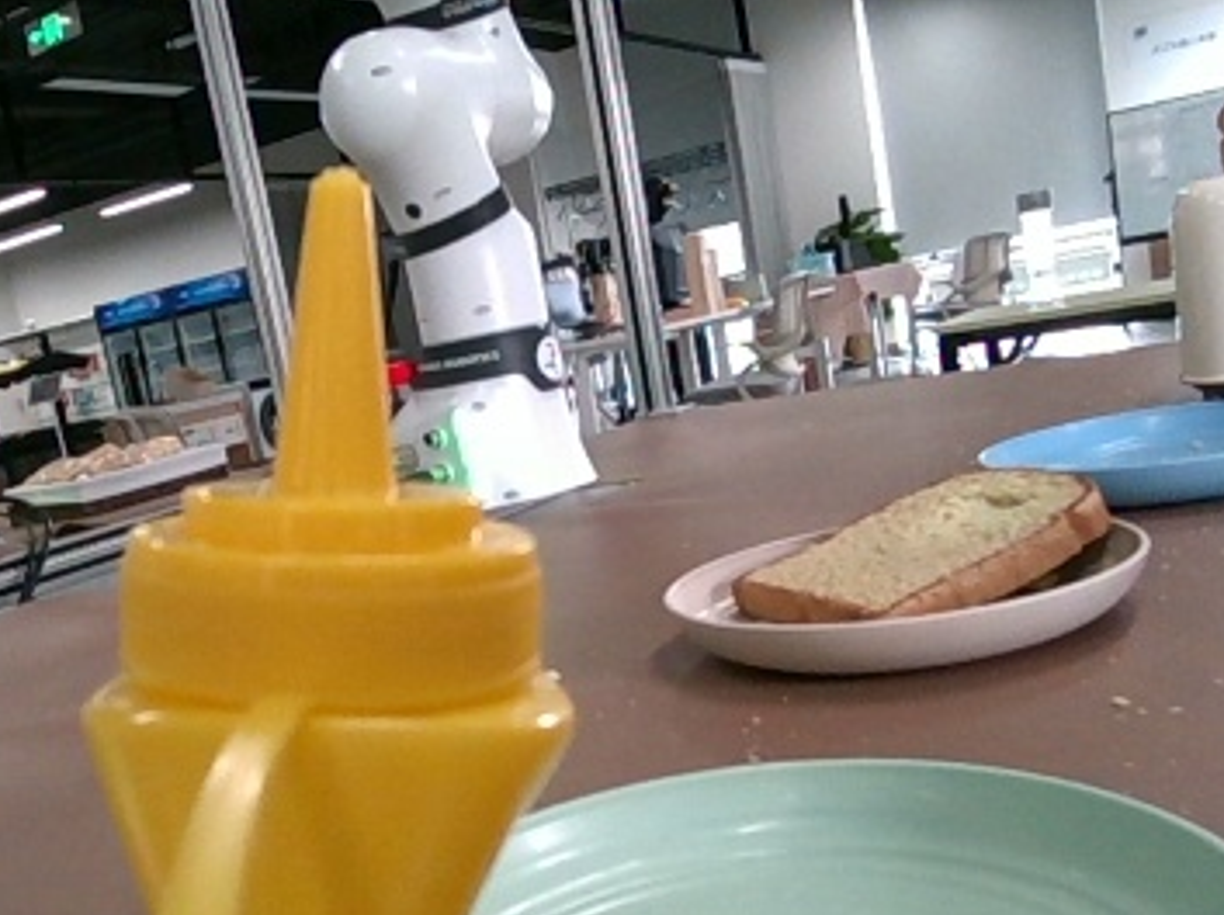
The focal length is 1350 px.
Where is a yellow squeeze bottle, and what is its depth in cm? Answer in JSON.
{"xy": [331, 726], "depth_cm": 11.3}
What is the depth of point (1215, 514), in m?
0.666
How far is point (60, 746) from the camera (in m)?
0.642
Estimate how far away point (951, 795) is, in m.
0.336
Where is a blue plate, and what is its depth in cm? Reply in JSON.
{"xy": [1194, 466], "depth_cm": 67.2}
